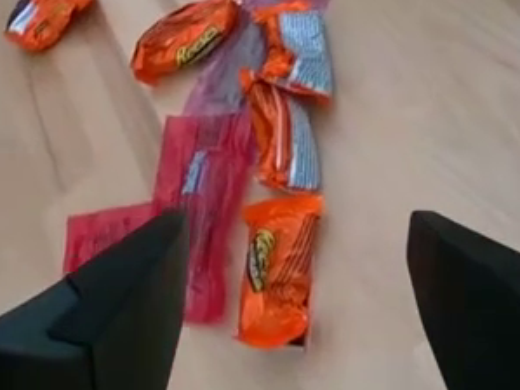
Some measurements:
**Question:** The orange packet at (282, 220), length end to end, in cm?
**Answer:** 7.0 centimetres.

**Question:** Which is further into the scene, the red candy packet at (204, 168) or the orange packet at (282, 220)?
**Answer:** The red candy packet.

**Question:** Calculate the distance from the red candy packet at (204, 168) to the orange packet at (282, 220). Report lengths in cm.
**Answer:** 6.1 centimetres.

